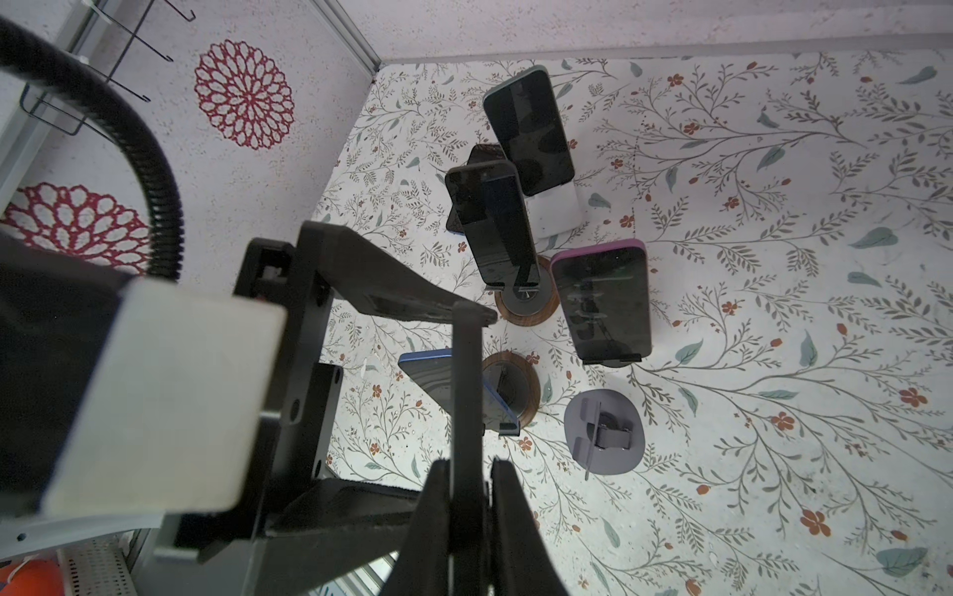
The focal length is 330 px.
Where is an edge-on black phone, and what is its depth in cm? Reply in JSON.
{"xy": [481, 185], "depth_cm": 30.7}
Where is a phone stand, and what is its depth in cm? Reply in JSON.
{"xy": [511, 377], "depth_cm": 42.2}
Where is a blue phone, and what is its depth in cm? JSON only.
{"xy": [425, 367], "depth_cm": 29.7}
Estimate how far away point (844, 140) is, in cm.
34.4
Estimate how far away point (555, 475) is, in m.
0.381
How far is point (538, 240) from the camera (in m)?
0.467
